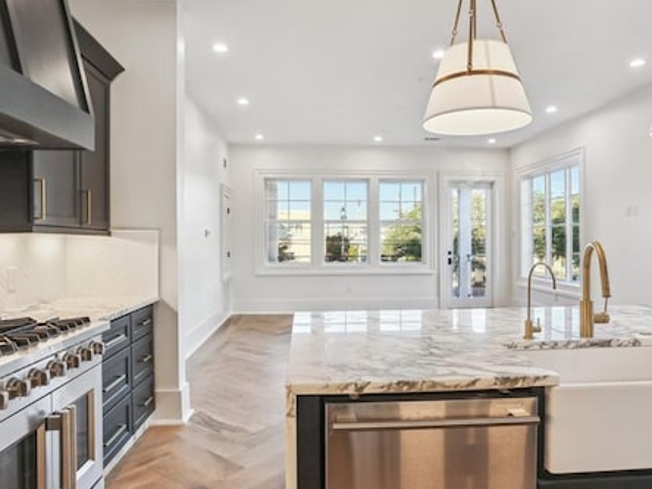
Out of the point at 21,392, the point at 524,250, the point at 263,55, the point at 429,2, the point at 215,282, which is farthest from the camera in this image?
the point at 524,250

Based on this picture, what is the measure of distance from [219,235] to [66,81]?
457 cm

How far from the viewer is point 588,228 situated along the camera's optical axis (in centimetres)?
571

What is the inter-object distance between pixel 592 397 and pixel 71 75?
92.0 inches

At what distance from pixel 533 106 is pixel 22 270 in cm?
542

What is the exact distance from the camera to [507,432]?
1208 mm

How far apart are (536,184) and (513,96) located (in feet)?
20.8

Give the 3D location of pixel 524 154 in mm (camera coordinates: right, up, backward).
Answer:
(3309, 1489, -7349)

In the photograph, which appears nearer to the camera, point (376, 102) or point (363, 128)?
point (376, 102)

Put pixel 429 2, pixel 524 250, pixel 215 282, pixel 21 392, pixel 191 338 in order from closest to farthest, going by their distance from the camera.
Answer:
1. pixel 21 392
2. pixel 429 2
3. pixel 191 338
4. pixel 215 282
5. pixel 524 250

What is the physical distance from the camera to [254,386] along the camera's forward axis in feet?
13.0

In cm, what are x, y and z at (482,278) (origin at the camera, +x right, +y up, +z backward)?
(284, -61, -807)

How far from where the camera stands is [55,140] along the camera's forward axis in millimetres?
1903

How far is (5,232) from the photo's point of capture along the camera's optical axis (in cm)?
227

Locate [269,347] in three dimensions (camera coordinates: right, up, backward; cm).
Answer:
(-65, -120, -535)

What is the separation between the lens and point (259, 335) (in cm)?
600

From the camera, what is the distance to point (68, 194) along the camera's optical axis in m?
2.61

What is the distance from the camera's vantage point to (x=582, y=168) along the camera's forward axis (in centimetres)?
577

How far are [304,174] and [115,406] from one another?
5.62m

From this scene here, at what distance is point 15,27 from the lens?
5.39 feet

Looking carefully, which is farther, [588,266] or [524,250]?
[524,250]

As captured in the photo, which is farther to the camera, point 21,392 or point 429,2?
point 429,2

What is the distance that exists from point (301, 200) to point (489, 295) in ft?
12.4
